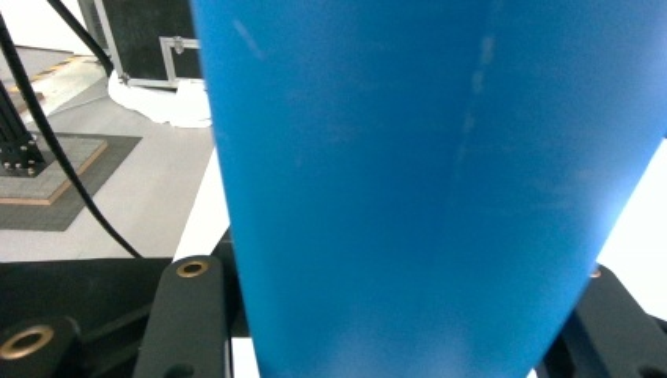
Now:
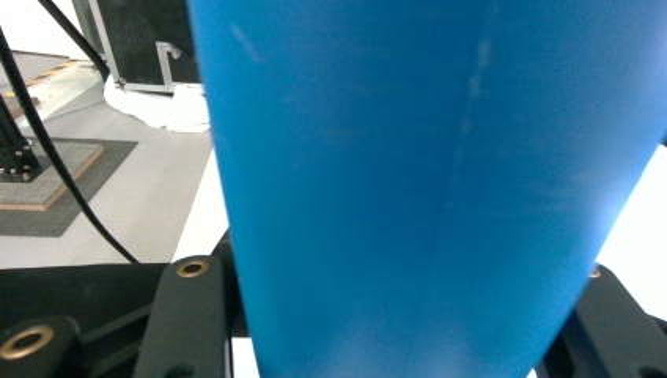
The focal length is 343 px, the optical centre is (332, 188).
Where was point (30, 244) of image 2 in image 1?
[35, 239]
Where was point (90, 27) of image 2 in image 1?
[94, 22]
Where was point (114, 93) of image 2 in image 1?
[117, 89]
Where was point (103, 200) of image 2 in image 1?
[106, 196]
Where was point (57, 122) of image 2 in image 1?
[61, 117]
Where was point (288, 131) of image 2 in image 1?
[287, 130]
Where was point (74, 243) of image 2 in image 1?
[79, 237]
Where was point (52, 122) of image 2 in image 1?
[56, 117]
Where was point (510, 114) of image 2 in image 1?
[516, 113]
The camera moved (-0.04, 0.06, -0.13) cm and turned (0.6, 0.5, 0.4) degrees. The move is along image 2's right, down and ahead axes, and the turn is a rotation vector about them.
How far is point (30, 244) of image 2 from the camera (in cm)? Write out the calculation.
In image 1: (35, 239)
Lens distortion: small
Without the rotation = (35, 239) rotated by (-0.6, -0.5, -0.4) degrees = (30, 245)
Parallax in y = 245 − 244 = 1 px, too small to triangulate
Depth ≈ 115.8 cm
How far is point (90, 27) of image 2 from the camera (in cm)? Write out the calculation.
In image 1: (94, 22)
Lens distortion: small
Without the rotation = (94, 22) rotated by (-0.6, -0.5, -0.4) degrees = (90, 27)
Parallax in x = 90 − 90 = 0 px, too small to triangulate
Depth ≈ 221.3 cm
